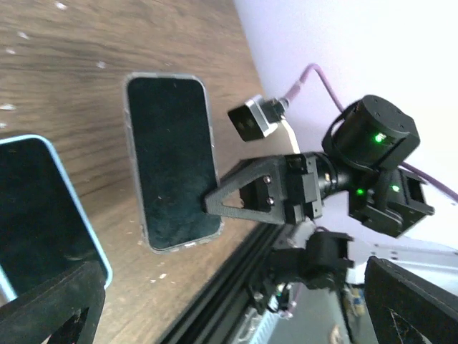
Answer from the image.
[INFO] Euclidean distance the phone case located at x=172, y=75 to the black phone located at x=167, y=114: 33 mm
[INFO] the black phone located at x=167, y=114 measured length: 146 mm
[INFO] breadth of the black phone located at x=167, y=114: 72 mm
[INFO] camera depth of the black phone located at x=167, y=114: 234 mm
